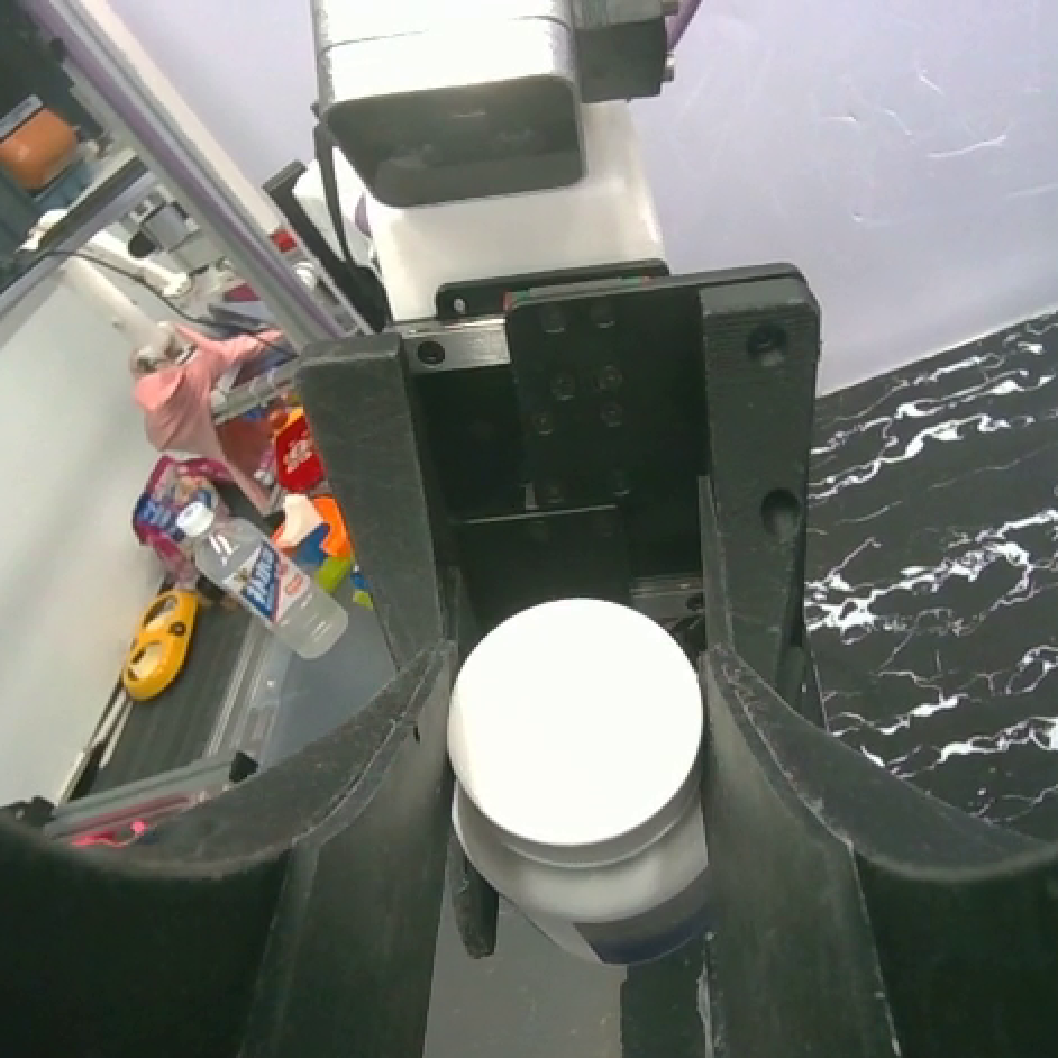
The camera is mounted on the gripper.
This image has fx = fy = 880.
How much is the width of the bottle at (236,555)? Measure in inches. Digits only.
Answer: 2.3
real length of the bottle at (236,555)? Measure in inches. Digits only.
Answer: 7.7
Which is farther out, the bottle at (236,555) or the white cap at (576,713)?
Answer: bottle
